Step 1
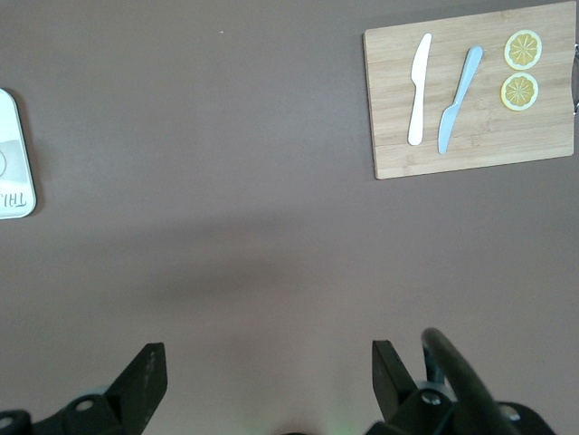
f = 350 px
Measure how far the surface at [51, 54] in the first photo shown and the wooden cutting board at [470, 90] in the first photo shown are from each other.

70 cm

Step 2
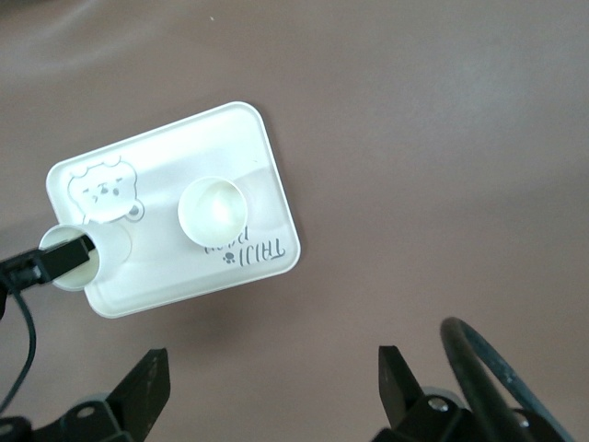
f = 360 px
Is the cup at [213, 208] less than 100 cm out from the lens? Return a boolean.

True

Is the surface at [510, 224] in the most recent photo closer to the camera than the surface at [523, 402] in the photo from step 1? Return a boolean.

True

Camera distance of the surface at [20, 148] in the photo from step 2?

48 cm

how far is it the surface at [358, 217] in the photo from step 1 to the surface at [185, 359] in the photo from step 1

42 cm

